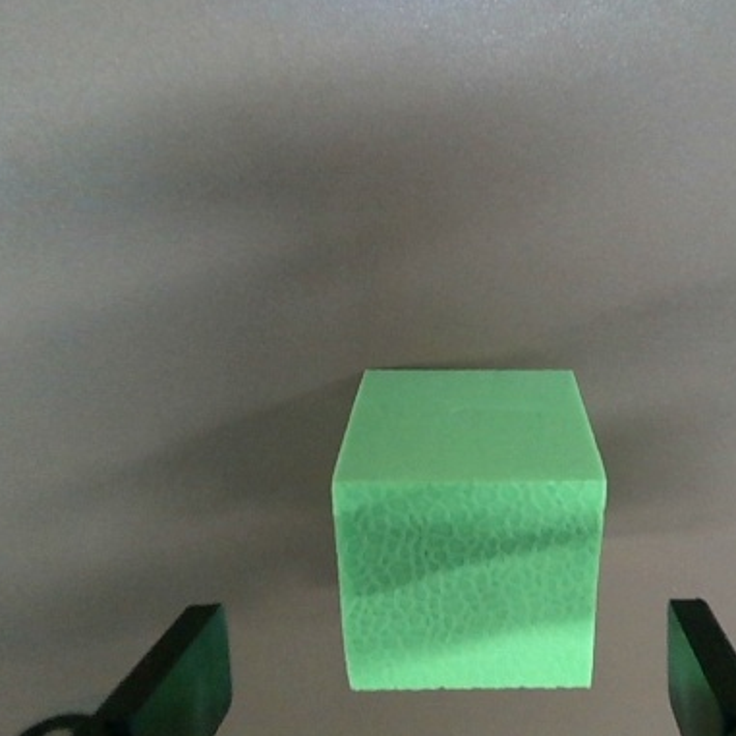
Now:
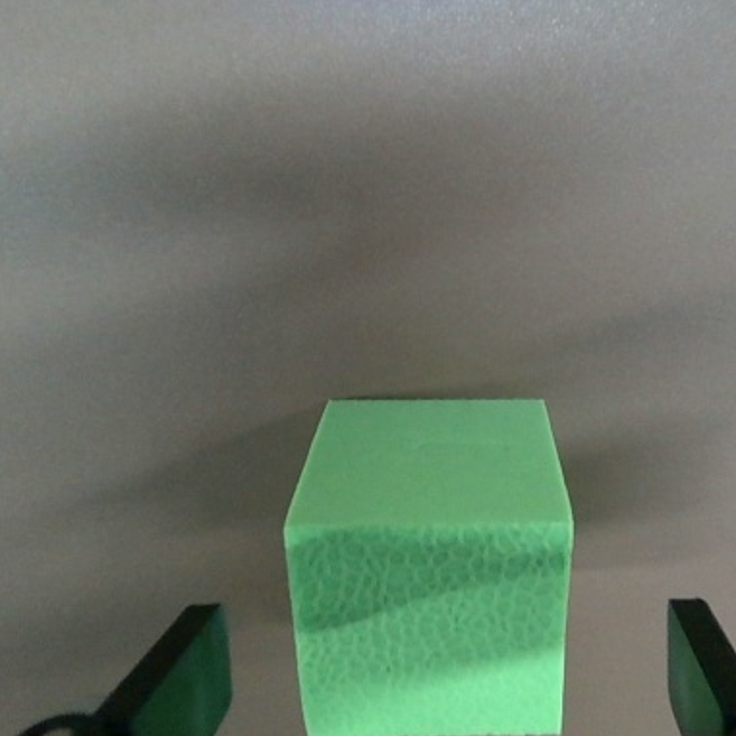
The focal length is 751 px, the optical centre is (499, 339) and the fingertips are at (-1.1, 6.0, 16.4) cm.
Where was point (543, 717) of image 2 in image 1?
[574, 670]
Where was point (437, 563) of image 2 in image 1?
[476, 518]
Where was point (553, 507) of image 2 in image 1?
[586, 466]
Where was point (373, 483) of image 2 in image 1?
[412, 445]
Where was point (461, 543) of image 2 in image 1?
[500, 499]
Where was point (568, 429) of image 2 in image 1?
[596, 400]
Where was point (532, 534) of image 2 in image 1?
[567, 491]
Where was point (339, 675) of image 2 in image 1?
[380, 627]
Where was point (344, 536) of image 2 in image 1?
[388, 491]
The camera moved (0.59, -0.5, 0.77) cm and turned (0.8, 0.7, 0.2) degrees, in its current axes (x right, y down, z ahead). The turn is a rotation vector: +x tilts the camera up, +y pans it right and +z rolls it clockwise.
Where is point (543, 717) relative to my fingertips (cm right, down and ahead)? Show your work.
In image 1: (574, 670)
Lens distortion: small
Without the rotation = (574, 670) rotated by (-0.8, -0.7, -0.2) degrees = (566, 682)
Disparity in y = 682 - 717 = -35 px
Pixels from centre = 682 - 339 = 343 px
Depth = (focal length · move down - pixels from centre · move ahead) / disparity = (751 · (-0.5) - 343 · 0.77) / (-35) = (-375.5 - 264.11) / (-35) = -639.61 / (-35) = 18.3 cm
Right of the camera = (x - centre x) · depth / focal length = (543 - 499) · 18.3 / 751 = 1.1 cm
Down from the camera = (y - centre y) · depth / focal length = (717 - 339) · 18.3 / 751 = 9.2 cm
From the fingertips = (right, down, depth) - fingertips = (1.1, 9.2, 18.3) - (-1.1, 6.0, 16.4) = (2.2, 3.2, 1.9) cm
If I closed now, would that point be between the fingertips? no
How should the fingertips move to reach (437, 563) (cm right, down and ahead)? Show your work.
In image 1: (476, 518)
Lens distortion: small
Without the rotation = (476, 518) rotated by (-0.8, -0.7, -0.2) degrees = (467, 529)
Disparity in y = 529 - 563 = -34 px
Pixels from centre = 529 - 339 = 190 px
Depth = (focal length · move down - pixels from centre · move ahead) / disparity = (751 · (-0.5) - 190 · 0.77) / (-34) = (-375.5 - 146.3) / (-34) = -521.8 / (-34) = 15.3 cm
Right of the camera = (x - centre x) · depth / focal length = (437 - 499) · 15.3 / 751 = -1.3 cm
Down from the camera = (y - centre y) · depth / focal length = (563 - 339) · 15.3 / 751 = 4.6 cm
From the fingertips = (right, down, depth) - fingertips = (-1.3, 4.6, 15.3) - (-1.1, 6.0, 16.4) = (-0.2, -1.4, -1.1) cm
If I closed now, would that point be between the fingertips? maybe
